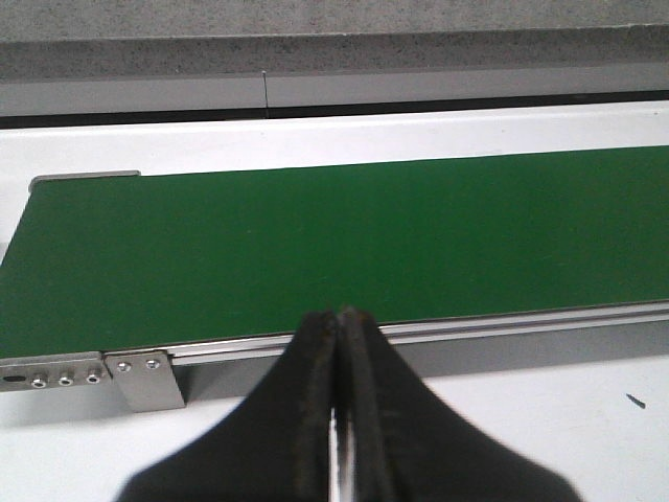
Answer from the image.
> If you measured straight from point 536,97 to point 275,177 with a ruler, what would you get? A rough figure will do.
roughly 36 cm
> Tell me: point 279,427 or point 536,97, which is nearer the camera?
point 279,427
> Give me the range from the camera to point 649,289. A rough figure will do.
roughly 33 cm
> 10 cm: is point 75,246 farther than that from the camera? Return a boolean.
true
> Point 649,289 to point 279,427, how far? A rough figure will do.
roughly 33 cm
